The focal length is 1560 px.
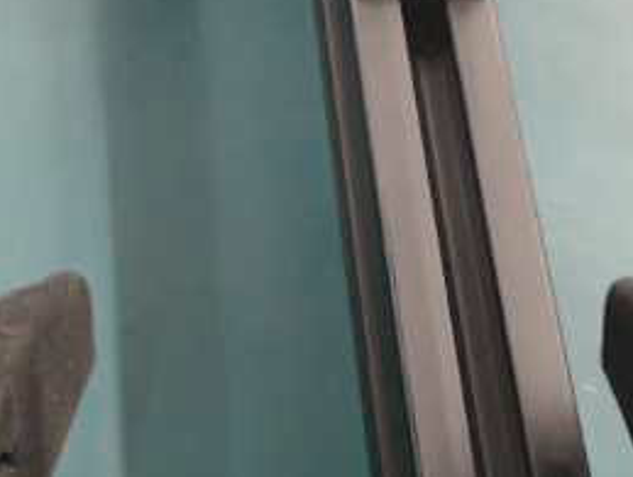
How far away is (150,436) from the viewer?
198mm

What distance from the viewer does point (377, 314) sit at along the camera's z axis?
0.587 feet

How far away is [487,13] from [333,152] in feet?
0.09

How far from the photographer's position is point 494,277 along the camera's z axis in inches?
6.89

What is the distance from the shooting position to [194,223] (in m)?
0.22

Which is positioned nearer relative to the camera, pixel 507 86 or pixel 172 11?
pixel 507 86

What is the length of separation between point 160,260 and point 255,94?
0.110ft

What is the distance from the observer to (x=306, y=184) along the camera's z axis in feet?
0.73

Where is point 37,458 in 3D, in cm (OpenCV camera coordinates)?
(-2.7, 2.1, 14.9)

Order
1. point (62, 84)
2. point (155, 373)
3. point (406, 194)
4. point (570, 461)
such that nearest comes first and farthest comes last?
point (570, 461)
point (406, 194)
point (155, 373)
point (62, 84)

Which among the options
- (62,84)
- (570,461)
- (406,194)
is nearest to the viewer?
(570,461)

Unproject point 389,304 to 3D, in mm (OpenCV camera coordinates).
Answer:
(8, 7, 174)

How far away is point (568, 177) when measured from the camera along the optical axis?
235mm

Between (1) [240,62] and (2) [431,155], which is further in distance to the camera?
(1) [240,62]

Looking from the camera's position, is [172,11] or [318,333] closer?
[318,333]

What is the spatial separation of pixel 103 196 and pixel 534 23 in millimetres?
79

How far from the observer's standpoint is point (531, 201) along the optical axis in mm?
183

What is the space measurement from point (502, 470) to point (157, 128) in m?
0.09

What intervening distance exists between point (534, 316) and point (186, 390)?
0.05m

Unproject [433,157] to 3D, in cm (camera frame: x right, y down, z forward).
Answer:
(1.4, -1.0, 18.9)

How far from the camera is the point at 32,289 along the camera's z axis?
0.502ft

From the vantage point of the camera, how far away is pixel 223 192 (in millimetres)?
221
